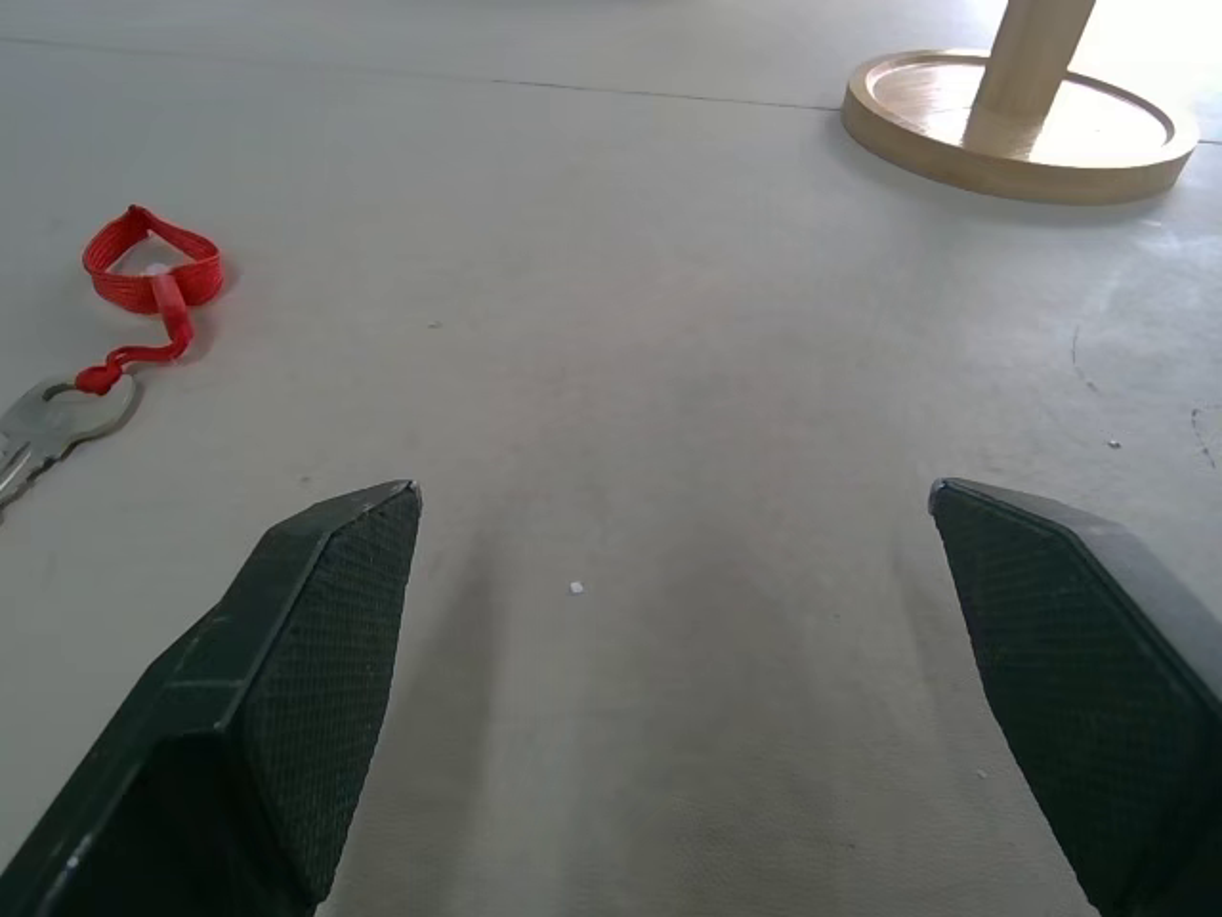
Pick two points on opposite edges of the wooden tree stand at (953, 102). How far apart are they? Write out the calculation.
True size ~ 12.0 cm
Opposite edges: (844, 102), (1150, 102)
Size in pixels = 1150 - 844 = 306 px
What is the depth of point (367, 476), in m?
0.140
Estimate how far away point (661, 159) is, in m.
0.249
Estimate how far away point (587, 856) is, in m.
0.094
